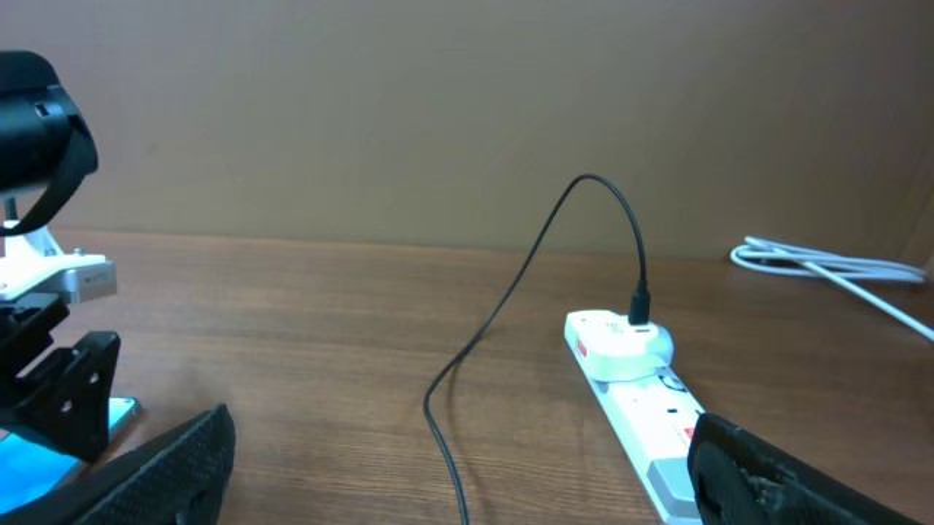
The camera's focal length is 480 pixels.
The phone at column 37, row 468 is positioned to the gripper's left.
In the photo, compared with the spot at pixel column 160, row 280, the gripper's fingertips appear lower.
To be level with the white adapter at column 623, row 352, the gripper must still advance 8.6 in.
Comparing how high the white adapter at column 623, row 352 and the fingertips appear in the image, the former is higher.
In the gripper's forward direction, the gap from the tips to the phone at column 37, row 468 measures 5.6 in.
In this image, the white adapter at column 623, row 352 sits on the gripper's right.
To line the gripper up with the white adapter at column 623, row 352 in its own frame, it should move 4.6 in right and 5.3 in down.
